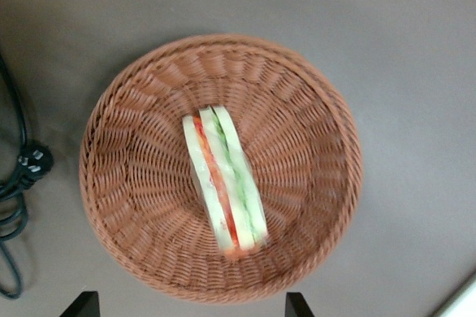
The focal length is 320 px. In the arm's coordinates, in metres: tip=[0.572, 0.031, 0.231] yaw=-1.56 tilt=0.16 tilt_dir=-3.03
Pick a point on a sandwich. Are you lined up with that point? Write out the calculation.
Sandwich: at (224, 192)
Spot straight below the gripper: (202, 200)
Error right in the image ~ 0.021 m
Error up in the image ~ 0.014 m
Image right, in the arm's axes = (cos(yaw), sin(yaw)) = (cos(-1.56), sin(-1.56)) = (0.011, -1.000)
Image up, in the arm's axes = (-sin(yaw), cos(yaw)) = (1.000, 0.011)
Move = error right * image right + error up * image up = 0.021 * (0.011, -1.000) + 0.014 * (1.000, 0.011) = (0.014, -0.021) m
Goal = tip + move = (0.572, 0.031) + (0.014, -0.021) = (0.586, 0.010) m
Length of the move = sqrt(0.014**2 + (-0.021)**2) = 0.025 m
Lined up (within 0.02 m)? 0.025 >= 0.02, so no
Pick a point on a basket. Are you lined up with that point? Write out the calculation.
Basket: at (127, 207)
Spot straight below the gripper: (202, 200)
Error right in the image ~ -0.089 m
Error up in the image ~ -0.030 m
Image right, in the arm's axes = (cos(yaw), sin(yaw)) = (cos(-1.56), sin(-1.56)) = (0.011, -1.000)
Image up, in the arm's axes = (-sin(yaw), cos(yaw)) = (1.000, 0.011)
Move = error right * image right + error up * image up = -0.089 * (0.011, -1.000) + (-0.030) * (1.000, 0.011) = (-0.031, 0.089) m
Goal = tip + move = (0.572, 0.031) + (-0.031, 0.089) = (0.541, 0.120) m
Length of the move = sqrt((-0.031)**2 + 0.089**2) = 0.094 m
Lined up (within 0.02 m)? 0.094 >= 0.02, so no
